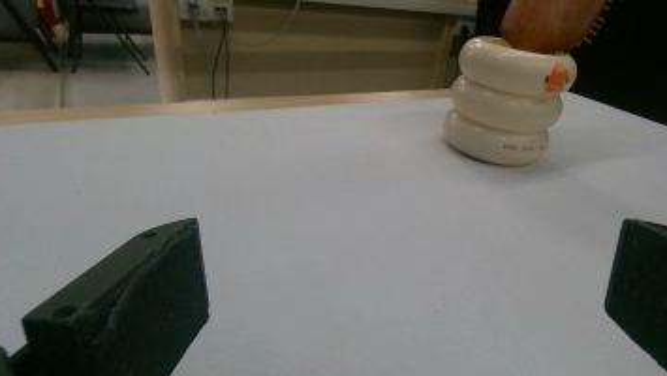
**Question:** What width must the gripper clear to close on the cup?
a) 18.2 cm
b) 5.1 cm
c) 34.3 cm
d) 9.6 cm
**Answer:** d

